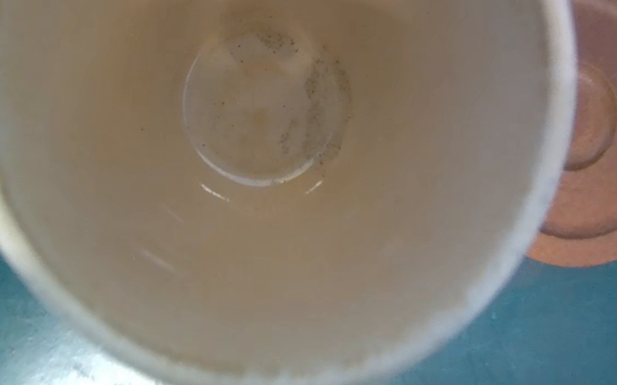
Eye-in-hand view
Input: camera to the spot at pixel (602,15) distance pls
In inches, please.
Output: 6.1 inches
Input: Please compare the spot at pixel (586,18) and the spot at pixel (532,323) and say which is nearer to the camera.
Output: the spot at pixel (586,18)
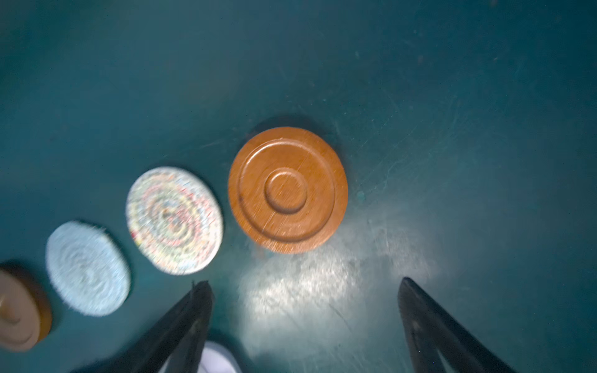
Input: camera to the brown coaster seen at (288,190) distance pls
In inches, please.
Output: 7.6 inches
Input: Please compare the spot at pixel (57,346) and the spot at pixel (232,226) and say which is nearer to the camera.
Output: the spot at pixel (232,226)
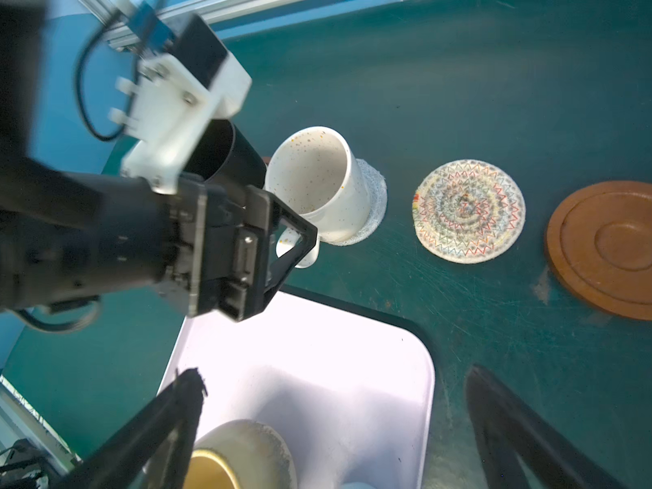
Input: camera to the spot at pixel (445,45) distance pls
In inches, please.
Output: 13.9 inches
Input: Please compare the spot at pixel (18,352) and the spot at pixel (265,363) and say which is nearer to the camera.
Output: the spot at pixel (265,363)
